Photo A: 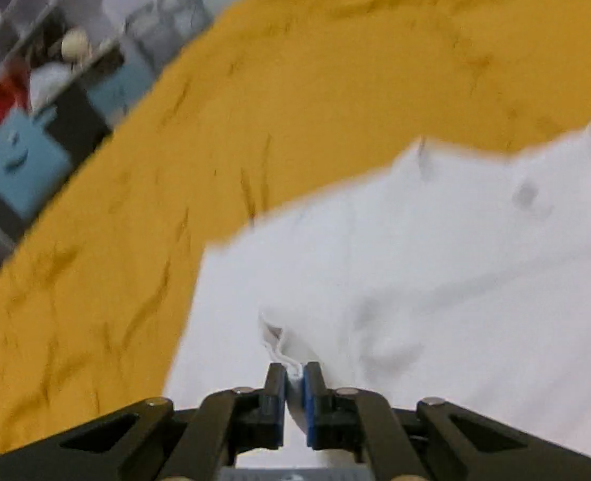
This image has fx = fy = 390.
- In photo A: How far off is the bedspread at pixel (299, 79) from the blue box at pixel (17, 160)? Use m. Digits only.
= 1.607
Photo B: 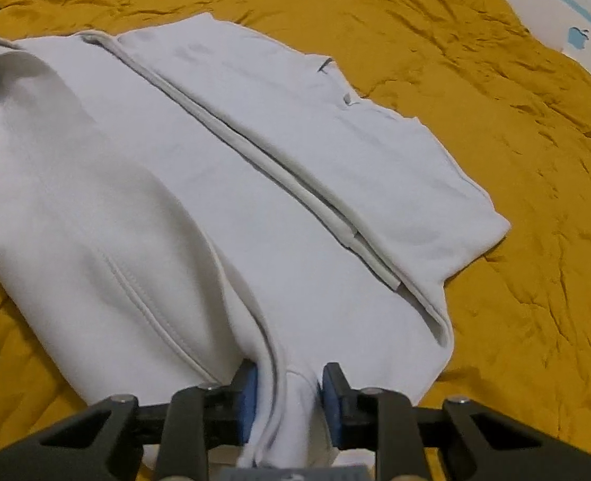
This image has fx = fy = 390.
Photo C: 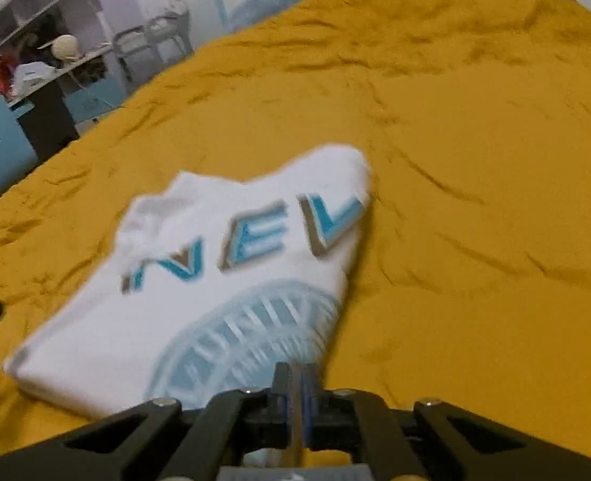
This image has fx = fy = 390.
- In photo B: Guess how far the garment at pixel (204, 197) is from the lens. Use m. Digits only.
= 0.285
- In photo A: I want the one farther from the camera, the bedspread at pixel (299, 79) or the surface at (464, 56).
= bedspread at pixel (299, 79)
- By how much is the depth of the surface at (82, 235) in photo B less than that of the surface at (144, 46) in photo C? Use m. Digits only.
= 1.469
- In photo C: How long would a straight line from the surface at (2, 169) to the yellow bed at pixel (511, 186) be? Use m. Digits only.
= 2.051
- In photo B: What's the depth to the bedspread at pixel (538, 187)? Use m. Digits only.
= 0.557
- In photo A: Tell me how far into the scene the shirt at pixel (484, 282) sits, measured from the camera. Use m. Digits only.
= 0.218
